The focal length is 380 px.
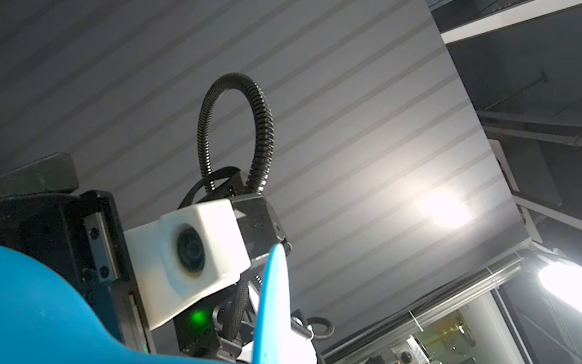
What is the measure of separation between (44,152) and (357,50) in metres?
0.67

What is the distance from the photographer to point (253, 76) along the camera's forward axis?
29.72 inches

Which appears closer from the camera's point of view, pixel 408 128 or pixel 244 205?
pixel 244 205

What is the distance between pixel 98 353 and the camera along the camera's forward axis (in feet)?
0.37

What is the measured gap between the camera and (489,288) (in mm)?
869

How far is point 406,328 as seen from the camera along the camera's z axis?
867 mm

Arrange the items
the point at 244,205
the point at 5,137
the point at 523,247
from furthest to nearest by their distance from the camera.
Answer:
1. the point at 523,247
2. the point at 5,137
3. the point at 244,205

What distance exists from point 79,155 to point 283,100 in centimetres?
43.9

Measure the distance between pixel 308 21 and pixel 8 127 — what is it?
0.65 meters

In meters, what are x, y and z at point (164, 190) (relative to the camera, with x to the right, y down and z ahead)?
(-0.271, 0.017, 0.779)

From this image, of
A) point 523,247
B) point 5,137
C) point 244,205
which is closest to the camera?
point 244,205

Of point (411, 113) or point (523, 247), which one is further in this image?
point (523, 247)

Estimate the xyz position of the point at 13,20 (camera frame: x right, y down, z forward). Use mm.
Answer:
(-550, -300, 687)

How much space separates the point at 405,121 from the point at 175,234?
708mm

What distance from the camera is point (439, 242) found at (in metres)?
0.86

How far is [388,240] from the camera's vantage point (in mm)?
849

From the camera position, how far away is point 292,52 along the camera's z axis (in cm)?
75.4

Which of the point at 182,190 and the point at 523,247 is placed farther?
the point at 523,247

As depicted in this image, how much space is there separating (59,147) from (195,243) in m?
0.73

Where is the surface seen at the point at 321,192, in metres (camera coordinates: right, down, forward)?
(0.059, 0.021, 0.814)

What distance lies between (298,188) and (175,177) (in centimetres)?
26.1

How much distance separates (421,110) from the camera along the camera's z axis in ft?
2.63

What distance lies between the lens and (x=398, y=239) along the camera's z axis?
0.85 metres
